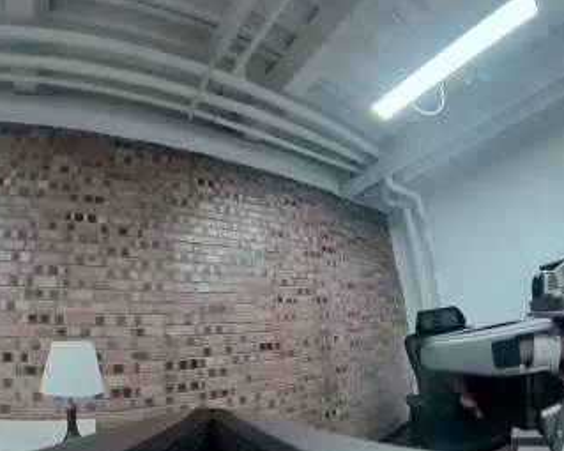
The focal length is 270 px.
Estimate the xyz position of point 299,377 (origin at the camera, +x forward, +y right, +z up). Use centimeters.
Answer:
(164.3, 16.0, -100.9)

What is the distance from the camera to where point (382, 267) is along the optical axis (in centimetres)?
287.0

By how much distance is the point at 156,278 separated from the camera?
1294 mm

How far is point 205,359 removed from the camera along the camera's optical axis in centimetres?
128.6

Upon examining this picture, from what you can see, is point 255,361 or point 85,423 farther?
point 255,361

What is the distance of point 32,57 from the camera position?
3.092ft

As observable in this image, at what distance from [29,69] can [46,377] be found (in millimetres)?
1733

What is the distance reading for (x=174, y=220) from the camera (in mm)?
1508

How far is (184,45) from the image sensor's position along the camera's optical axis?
5.410 ft

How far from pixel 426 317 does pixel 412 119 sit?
6.549 feet

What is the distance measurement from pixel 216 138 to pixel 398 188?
1.739 metres

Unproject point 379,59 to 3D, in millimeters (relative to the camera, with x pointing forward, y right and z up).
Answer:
(2155, 847, 1378)

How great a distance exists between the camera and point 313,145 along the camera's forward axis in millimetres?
2592

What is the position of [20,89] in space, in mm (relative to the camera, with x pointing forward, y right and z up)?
(1148, -1568, 993)

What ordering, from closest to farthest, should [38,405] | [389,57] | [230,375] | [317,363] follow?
[38,405]
[230,375]
[317,363]
[389,57]

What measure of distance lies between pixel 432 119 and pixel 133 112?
101.96 inches

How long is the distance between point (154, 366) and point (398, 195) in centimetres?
269.1

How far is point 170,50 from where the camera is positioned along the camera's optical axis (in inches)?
64.41

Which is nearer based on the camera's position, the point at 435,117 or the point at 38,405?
the point at 38,405

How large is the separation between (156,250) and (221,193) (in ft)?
2.139

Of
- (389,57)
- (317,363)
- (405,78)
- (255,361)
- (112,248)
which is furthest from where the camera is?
(389,57)

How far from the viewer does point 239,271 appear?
1661 millimetres

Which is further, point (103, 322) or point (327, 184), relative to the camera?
point (327, 184)
